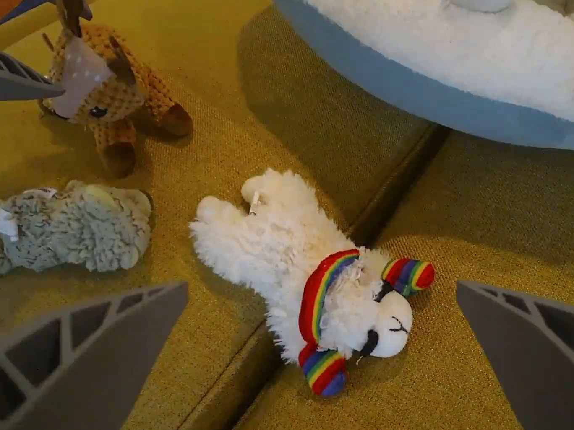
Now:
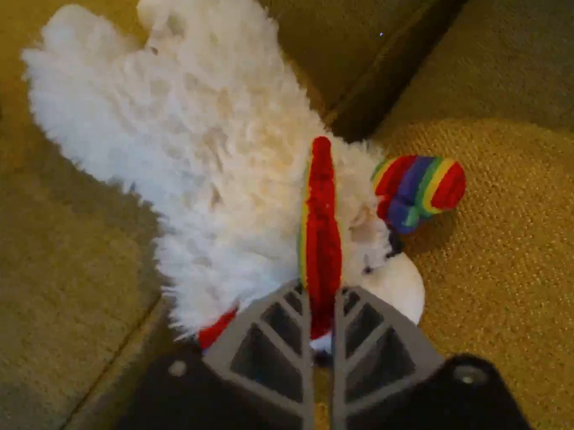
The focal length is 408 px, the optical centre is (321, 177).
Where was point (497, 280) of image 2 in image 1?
[440, 324]
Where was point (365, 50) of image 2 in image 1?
[370, 188]
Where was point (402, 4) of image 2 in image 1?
[393, 158]
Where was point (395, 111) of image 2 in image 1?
[388, 228]
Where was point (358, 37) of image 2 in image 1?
[366, 180]
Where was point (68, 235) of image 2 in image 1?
[202, 296]
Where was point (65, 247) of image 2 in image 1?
[200, 303]
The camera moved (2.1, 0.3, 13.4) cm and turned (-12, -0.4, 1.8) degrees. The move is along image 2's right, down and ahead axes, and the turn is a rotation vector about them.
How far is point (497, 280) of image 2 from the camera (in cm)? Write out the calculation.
Same point in image 1: (440, 324)
Lens distortion: small
With the camera's turn undone = (440, 324) rotated by (12, 0.4, -1.8) degrees = (440, 230)
Disparity in x = 440 - 497 = -57 px
Pixels from centre = 440 - 321 = 119 px
Depth = (focal length * move right - pixels from centre * move ahead) / disparity = (408 * 2.1 - 119 * 13.4) / (-57) = (856.8 - 1594.6) / (-57) = -737.8 / (-57) = 12.9 cm
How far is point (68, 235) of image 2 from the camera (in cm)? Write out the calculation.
Same point in image 1: (202, 296)
Lens distortion: too large to triangulate
Depth: about 15.3 cm
